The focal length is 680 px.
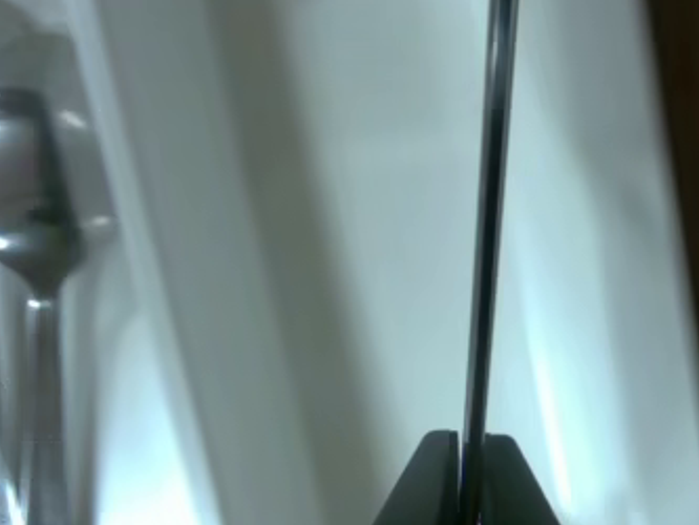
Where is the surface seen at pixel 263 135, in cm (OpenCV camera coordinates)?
(-2.4, -3.6, 19.9)

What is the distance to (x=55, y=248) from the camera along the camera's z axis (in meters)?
0.20

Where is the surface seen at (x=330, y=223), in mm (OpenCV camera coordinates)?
(-5, -12, 203)

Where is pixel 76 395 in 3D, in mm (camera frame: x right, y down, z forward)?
(-80, 39, 222)

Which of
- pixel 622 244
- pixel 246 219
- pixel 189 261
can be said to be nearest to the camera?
pixel 622 244

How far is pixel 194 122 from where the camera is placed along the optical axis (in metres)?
0.19

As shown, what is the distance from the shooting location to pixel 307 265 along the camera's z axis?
0.20 metres

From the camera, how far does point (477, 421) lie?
0.21m

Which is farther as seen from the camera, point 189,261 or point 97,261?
point 97,261

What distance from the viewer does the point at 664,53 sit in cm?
18.9

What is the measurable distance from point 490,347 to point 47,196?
131 mm

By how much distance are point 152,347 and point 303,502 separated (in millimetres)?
65

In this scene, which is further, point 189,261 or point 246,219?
point 246,219

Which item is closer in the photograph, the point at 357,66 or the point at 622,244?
the point at 622,244

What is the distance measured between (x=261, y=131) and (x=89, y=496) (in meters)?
0.12

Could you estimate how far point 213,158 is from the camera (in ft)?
0.64

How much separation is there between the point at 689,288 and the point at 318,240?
115 mm

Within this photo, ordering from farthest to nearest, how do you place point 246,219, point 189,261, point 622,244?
point 246,219
point 189,261
point 622,244

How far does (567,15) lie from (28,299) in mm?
166

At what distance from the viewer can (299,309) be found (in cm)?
20.7

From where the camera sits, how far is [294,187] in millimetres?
202

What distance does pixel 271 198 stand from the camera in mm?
202
